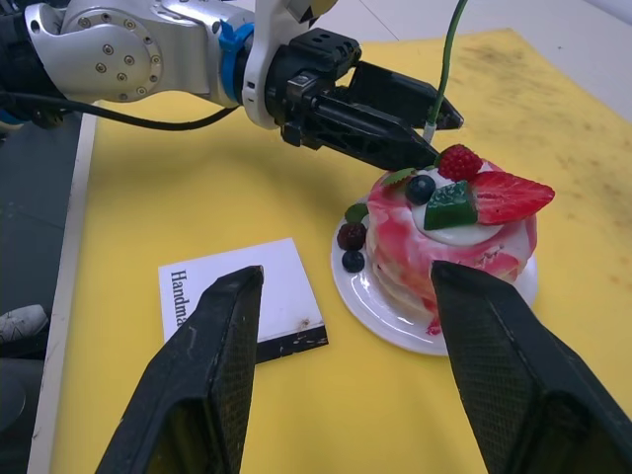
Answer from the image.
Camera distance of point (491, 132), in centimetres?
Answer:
approximately 35.9 centimeters
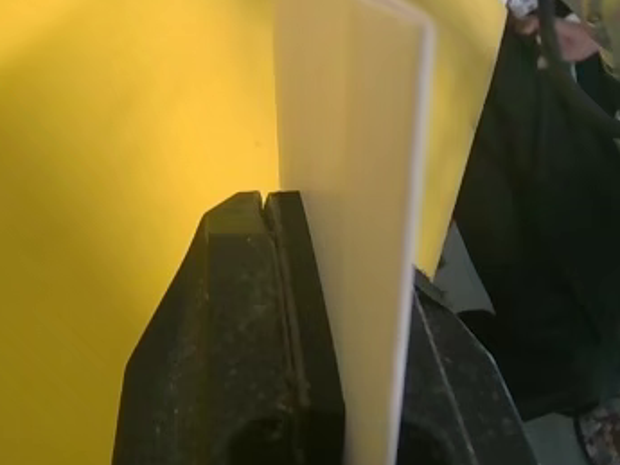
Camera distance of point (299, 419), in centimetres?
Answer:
approximately 6.2 centimeters
